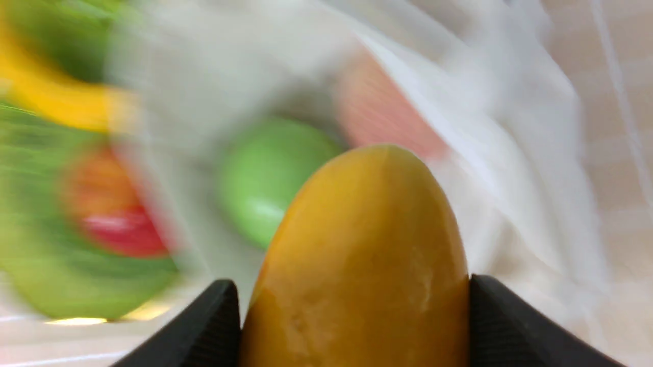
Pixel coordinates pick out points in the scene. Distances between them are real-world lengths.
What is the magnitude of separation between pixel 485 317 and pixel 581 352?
0.079ft

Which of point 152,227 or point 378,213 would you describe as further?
point 152,227

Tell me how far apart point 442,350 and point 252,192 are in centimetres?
18.5

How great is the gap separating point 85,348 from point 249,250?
23.0cm

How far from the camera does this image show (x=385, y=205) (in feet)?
0.328

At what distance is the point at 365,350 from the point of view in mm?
87

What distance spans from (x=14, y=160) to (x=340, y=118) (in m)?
0.265

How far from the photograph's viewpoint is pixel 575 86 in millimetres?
304

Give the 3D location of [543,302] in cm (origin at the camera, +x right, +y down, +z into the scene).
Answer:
(12.7, 6.8, 28.5)

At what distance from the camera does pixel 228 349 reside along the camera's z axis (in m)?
0.106

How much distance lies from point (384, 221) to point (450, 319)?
0.025 meters

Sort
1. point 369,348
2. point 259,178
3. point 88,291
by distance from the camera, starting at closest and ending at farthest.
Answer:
1. point 369,348
2. point 259,178
3. point 88,291

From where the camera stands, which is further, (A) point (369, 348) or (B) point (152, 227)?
(B) point (152, 227)

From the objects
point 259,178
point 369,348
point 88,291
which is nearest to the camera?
point 369,348

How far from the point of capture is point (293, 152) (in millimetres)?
262

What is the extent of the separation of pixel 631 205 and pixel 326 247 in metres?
0.271

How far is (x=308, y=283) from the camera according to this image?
94mm

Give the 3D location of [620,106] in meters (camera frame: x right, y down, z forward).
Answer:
(0.182, -0.055, 0.297)

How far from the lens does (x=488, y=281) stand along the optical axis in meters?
0.110

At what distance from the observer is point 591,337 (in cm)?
29.2

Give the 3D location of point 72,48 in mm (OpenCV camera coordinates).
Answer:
(-197, -107, 347)

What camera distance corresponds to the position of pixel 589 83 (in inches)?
11.89

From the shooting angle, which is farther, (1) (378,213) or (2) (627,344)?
(2) (627,344)
